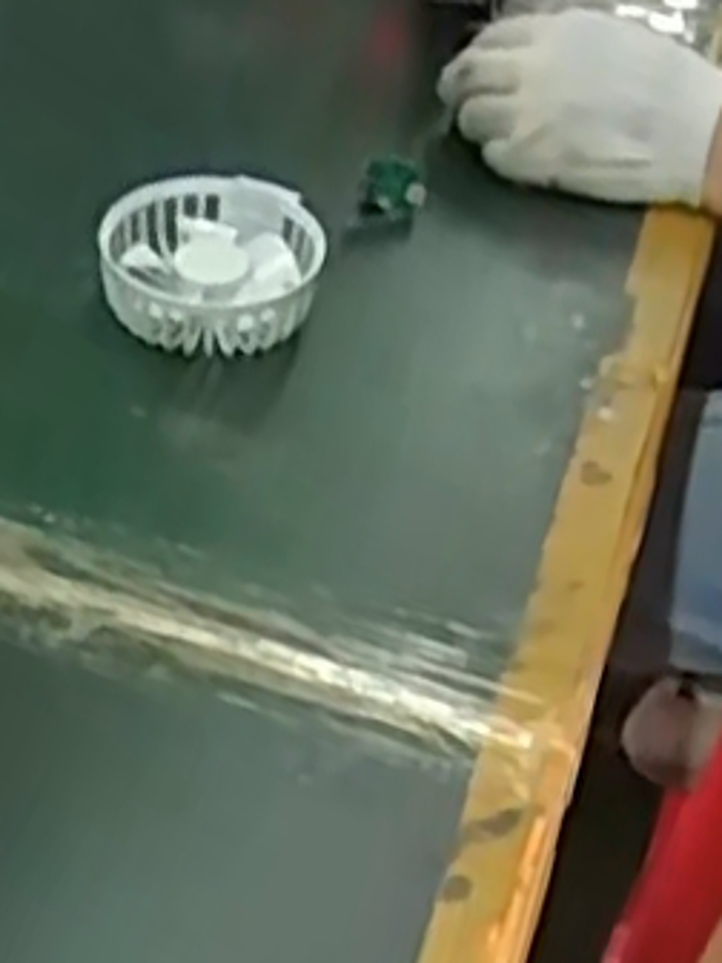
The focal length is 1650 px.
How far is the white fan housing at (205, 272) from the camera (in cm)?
69.0
